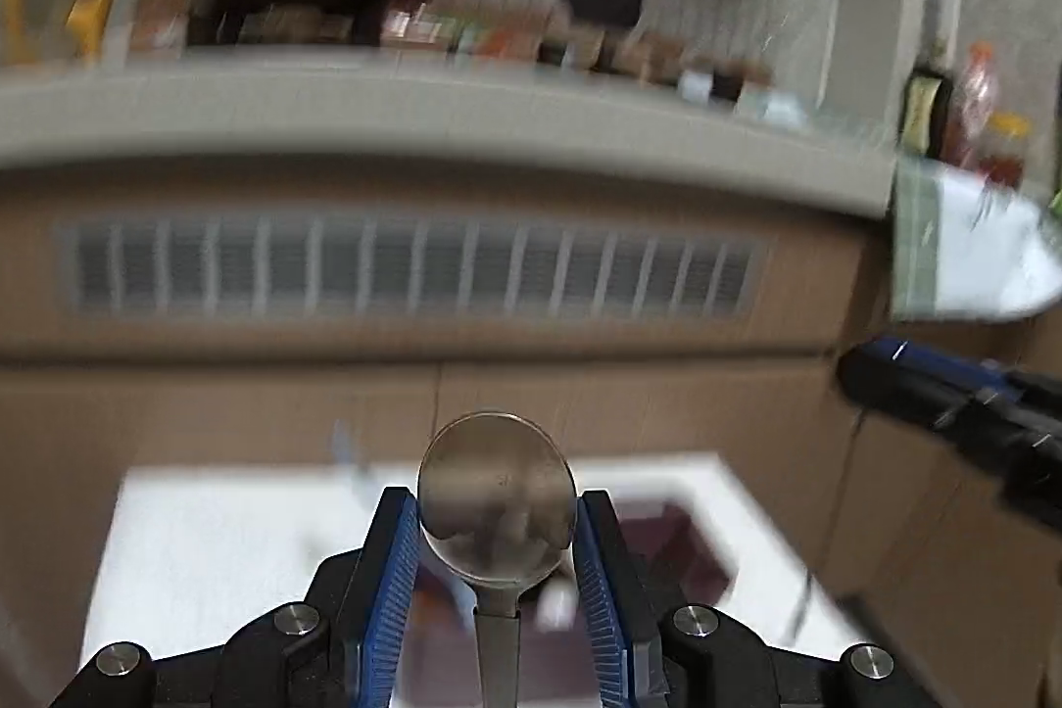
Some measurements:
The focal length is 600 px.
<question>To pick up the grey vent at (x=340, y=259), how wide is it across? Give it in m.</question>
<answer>0.07 metres</answer>
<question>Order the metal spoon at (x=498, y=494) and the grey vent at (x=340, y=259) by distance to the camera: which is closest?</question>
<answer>the metal spoon</answer>
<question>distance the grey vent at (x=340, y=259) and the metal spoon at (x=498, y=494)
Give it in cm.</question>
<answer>33 centimetres</answer>
